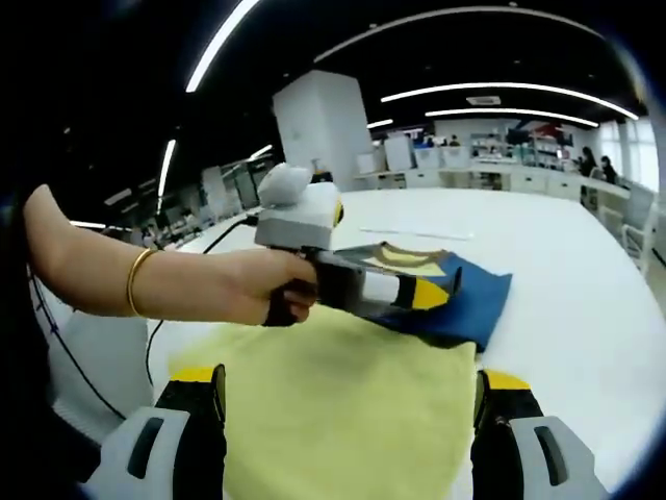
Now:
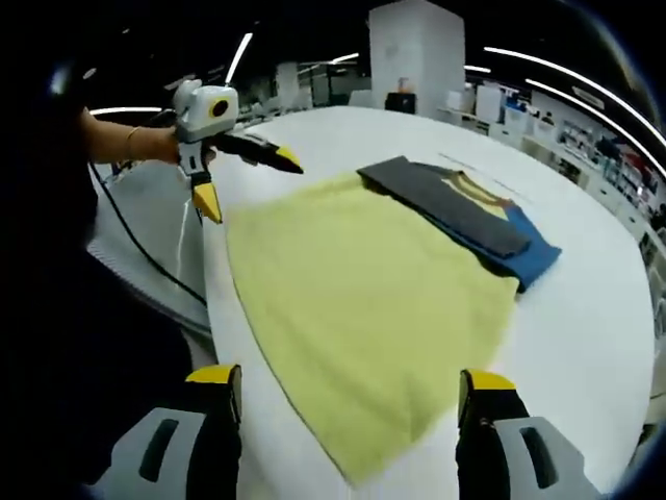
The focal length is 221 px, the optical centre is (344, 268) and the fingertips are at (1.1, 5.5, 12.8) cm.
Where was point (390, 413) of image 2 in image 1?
out of view
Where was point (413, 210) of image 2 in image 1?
[343, 311]
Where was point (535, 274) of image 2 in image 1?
[491, 324]
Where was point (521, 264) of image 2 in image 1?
[473, 318]
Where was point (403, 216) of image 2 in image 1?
[333, 322]
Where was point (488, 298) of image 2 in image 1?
[445, 379]
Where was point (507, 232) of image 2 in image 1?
[447, 289]
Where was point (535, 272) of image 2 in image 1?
[490, 321]
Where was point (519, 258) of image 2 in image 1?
[469, 313]
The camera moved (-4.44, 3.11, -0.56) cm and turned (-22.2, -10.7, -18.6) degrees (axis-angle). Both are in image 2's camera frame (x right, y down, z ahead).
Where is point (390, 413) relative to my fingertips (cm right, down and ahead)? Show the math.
Match in image 1: out of view, so can't triangulate
Estimated depth ≈ 12.5 cm
Right of the camera ≈ 3.1 cm
Down from the camera ≈ 9.8 cm
Offset = (right, down, depth) - fingertips = (3.1, 9.8, 12.5) - (1.1, 5.5, 12.8) = (2.0, 4.3, -0.3) cm
If I closed now, would that point be between the fingertips? no
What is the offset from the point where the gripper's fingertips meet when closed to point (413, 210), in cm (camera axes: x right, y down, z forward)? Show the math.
Match in image 1: (343, 311)
Lens distortion: too large to triangulate
Estimated depth ≈ 28.8 cm
Right of the camera ≈ 9.5 cm
Down from the camera ≈ -8.0 cm
Offset = (right, down, depth) - fingertips = (9.5, -8.0, 28.8) - (1.1, 5.5, 12.8) = (8.4, -13.5, 16.0) cm
If I closed now, would that point be between the fingertips? no
